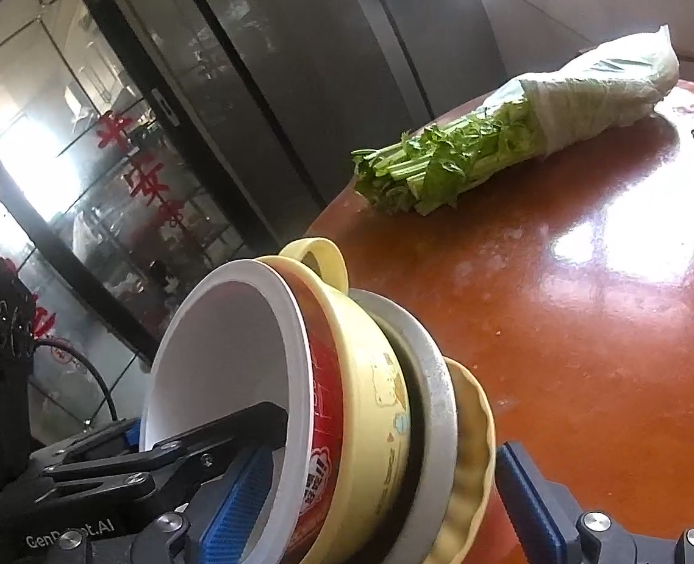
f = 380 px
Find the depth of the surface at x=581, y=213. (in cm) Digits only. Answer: 23.3
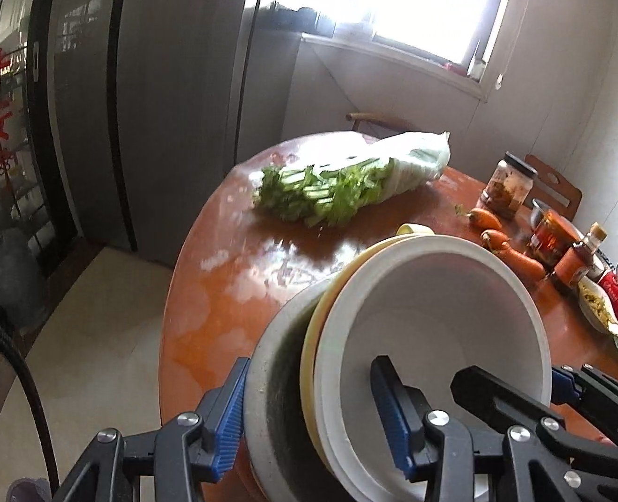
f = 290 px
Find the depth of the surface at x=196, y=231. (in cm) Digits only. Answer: 29.3
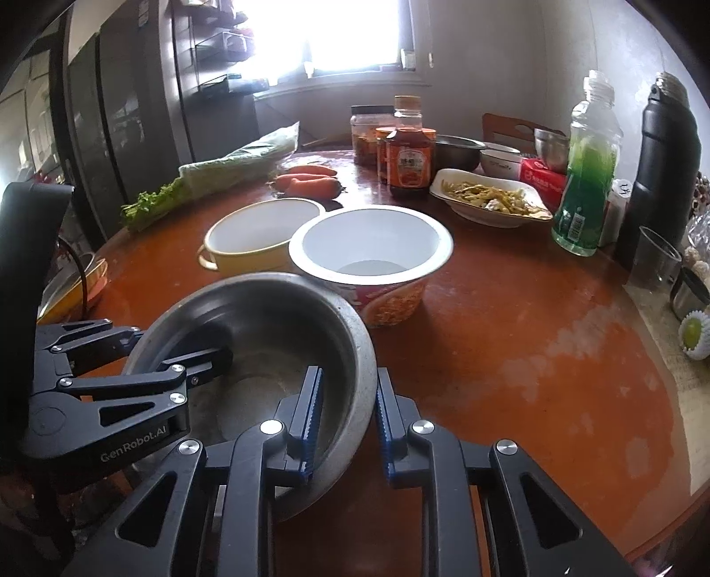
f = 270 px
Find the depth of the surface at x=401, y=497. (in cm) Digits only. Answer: 10.8
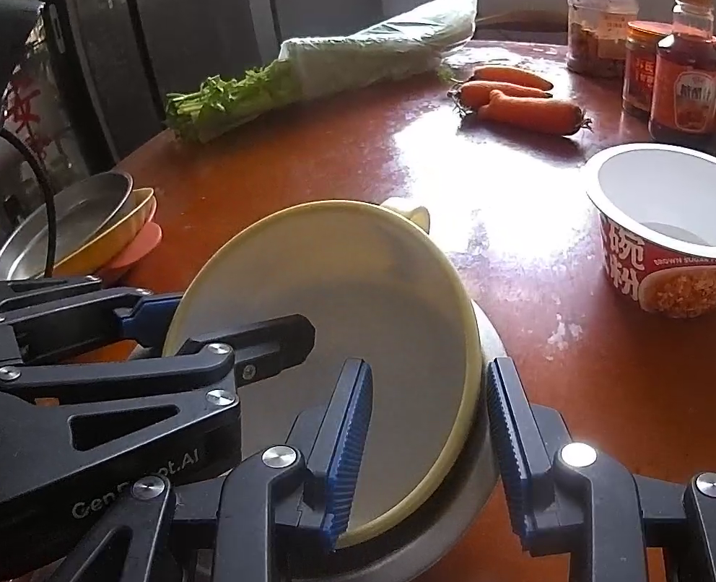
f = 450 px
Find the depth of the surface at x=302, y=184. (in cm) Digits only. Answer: 34.8
